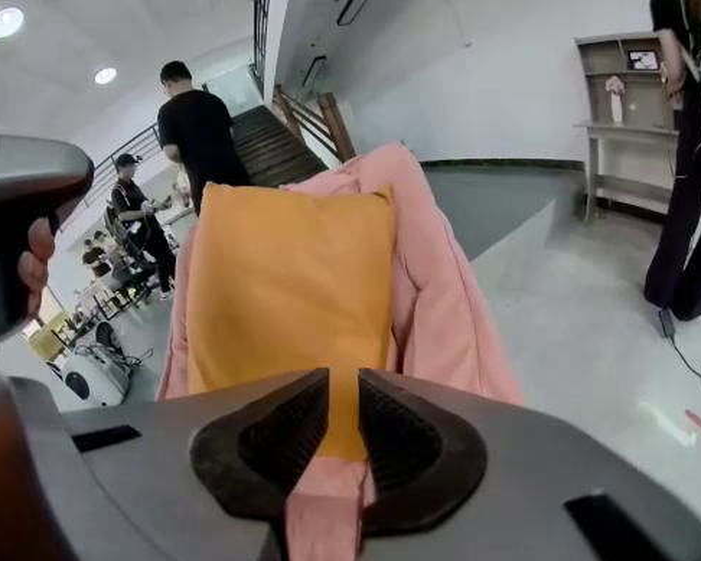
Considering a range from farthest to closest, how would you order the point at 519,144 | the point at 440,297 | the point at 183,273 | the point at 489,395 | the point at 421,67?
the point at 421,67 → the point at 519,144 → the point at 183,273 → the point at 440,297 → the point at 489,395

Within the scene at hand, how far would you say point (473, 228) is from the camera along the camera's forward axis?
1.23 m

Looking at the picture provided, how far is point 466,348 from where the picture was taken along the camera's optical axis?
24.3 cm

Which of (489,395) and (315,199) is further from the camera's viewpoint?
(315,199)

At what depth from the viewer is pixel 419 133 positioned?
2544mm

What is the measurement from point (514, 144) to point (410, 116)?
1.52 m

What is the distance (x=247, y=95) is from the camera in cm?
410.2

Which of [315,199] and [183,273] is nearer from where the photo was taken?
[315,199]

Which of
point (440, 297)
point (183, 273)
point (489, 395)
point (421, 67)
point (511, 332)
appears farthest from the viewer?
point (421, 67)

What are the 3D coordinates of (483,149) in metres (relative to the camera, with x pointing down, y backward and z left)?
(-1.374, -1.886, -1.447)

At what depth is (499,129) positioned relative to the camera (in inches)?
62.44

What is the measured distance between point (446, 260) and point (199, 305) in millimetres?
380

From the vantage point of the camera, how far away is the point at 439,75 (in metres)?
1.71

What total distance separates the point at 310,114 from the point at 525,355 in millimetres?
3175

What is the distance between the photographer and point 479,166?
6.712 ft

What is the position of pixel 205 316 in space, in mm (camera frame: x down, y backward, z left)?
(60, -300, 225)

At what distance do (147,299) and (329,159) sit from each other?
3704 millimetres

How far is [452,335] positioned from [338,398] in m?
0.19

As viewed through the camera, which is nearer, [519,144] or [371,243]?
[371,243]

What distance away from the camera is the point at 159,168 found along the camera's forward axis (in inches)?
145.18

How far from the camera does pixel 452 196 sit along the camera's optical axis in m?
1.67

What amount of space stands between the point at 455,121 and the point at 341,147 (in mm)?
1353

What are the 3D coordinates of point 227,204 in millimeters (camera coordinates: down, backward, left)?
(-129, -326, 211)
